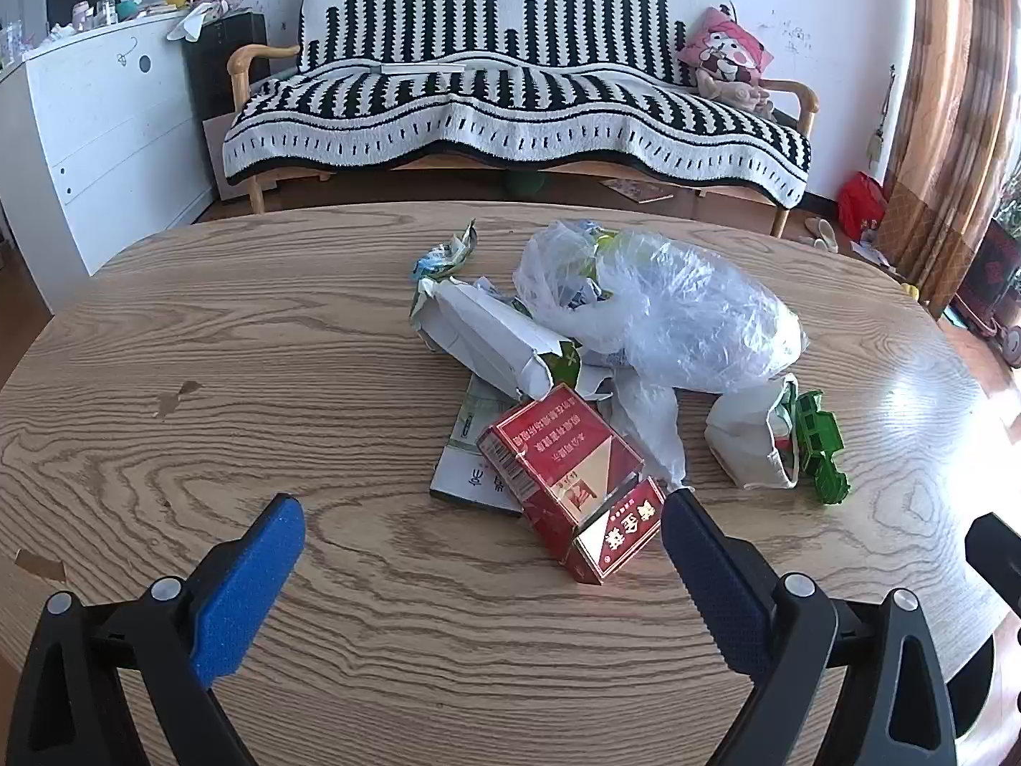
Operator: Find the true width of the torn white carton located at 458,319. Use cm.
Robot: Probably around 4.0 cm.
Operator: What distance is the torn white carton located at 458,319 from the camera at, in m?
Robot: Close to 0.243 m.
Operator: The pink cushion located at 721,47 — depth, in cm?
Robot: I'd say 102.0 cm.
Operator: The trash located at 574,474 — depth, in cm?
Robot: Its depth is about 20.2 cm.
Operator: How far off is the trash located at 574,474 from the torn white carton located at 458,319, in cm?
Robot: Approximately 10.5 cm.
